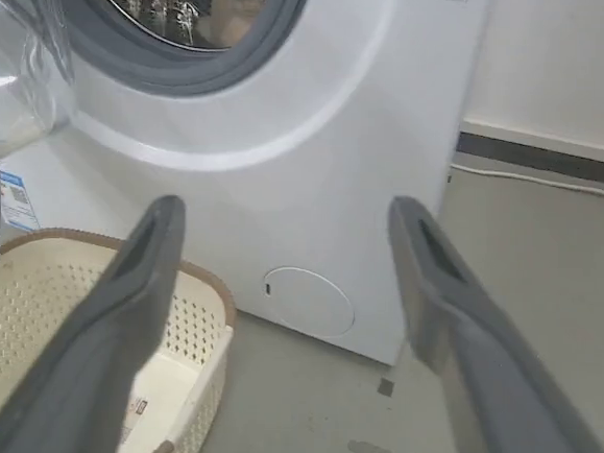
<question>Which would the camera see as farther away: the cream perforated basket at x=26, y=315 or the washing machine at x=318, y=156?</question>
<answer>the cream perforated basket</answer>
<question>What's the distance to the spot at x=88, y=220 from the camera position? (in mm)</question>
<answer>660 mm</answer>
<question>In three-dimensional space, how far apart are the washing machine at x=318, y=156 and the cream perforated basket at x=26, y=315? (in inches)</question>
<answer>16.2 in</answer>
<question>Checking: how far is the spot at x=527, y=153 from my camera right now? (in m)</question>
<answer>0.951 m</answer>
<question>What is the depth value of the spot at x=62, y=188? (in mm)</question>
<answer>639 mm</answer>
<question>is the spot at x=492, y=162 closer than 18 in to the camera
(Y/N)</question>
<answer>N</answer>
